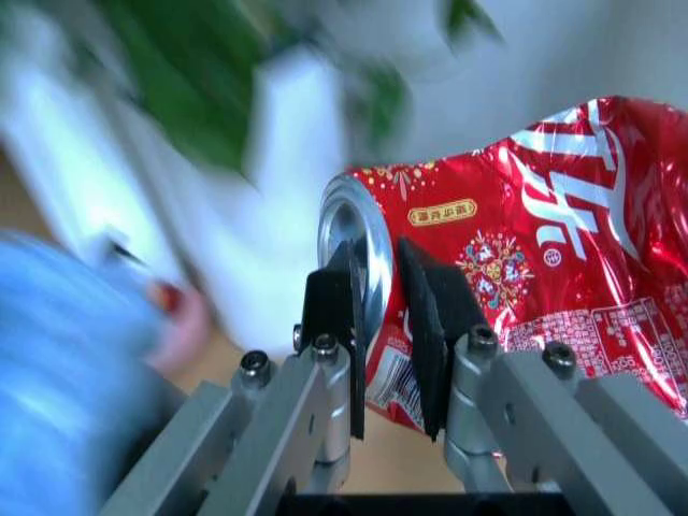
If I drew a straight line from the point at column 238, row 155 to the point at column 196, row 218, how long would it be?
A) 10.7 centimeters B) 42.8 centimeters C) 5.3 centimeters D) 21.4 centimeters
D) 21.4 centimeters
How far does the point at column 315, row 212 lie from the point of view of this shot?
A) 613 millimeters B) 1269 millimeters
A) 613 millimeters
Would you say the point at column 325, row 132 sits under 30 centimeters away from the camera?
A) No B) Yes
A) No
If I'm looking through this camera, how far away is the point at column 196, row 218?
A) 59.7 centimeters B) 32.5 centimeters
A) 59.7 centimeters
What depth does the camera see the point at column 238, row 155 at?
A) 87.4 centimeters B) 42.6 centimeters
B) 42.6 centimeters
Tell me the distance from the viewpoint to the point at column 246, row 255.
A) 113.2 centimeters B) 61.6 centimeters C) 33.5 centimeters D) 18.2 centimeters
B) 61.6 centimeters
